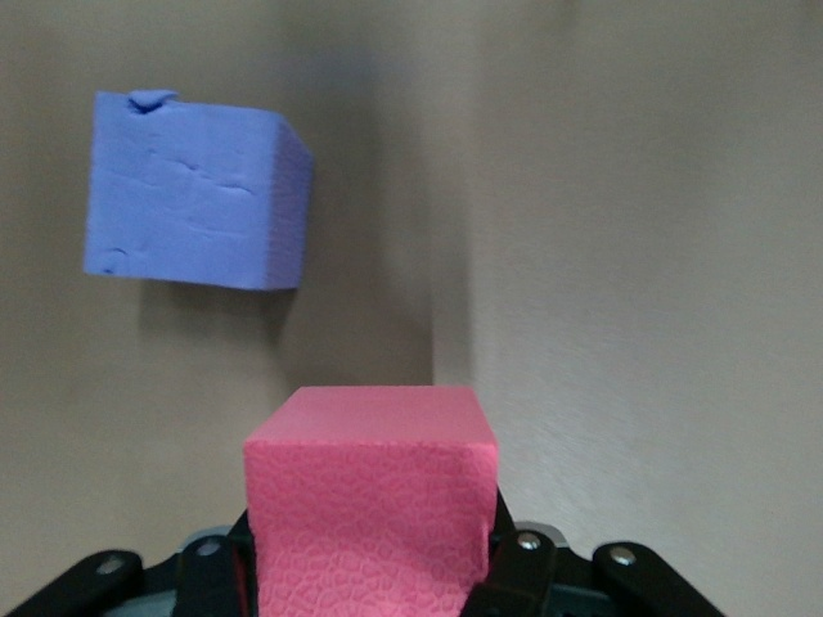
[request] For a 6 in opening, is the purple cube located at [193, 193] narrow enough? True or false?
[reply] true
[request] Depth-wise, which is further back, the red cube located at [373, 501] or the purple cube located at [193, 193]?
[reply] the purple cube
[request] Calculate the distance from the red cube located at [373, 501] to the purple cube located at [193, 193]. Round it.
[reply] approximately 5 in
